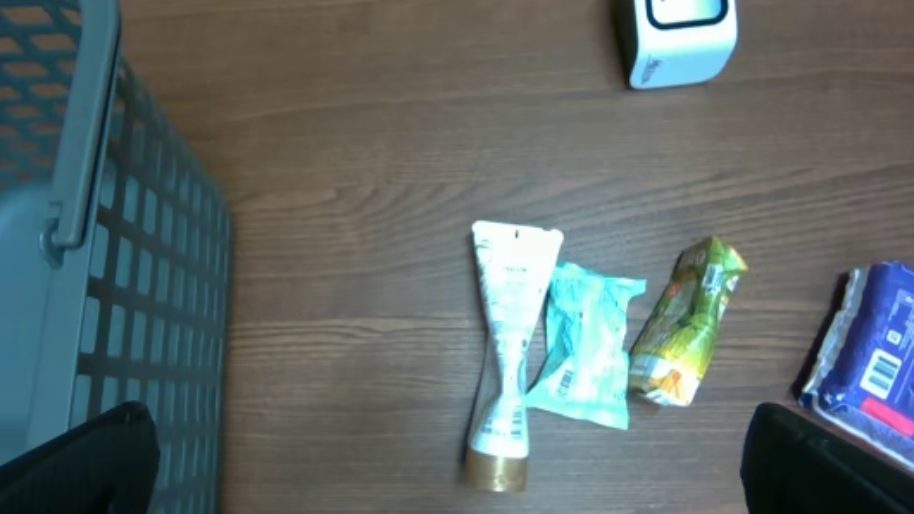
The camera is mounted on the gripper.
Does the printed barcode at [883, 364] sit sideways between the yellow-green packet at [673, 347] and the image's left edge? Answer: no
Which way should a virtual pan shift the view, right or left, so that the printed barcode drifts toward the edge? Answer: left
